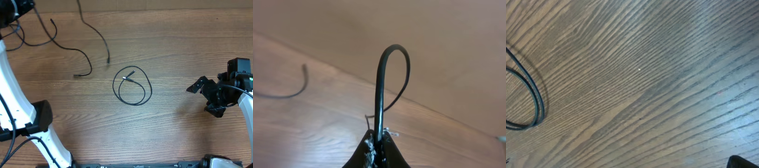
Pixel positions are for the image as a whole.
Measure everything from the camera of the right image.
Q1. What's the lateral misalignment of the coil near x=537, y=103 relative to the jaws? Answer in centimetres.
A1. Should be 10.5 centimetres to the left.

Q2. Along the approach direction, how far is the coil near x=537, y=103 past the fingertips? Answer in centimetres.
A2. It's 19.6 centimetres.

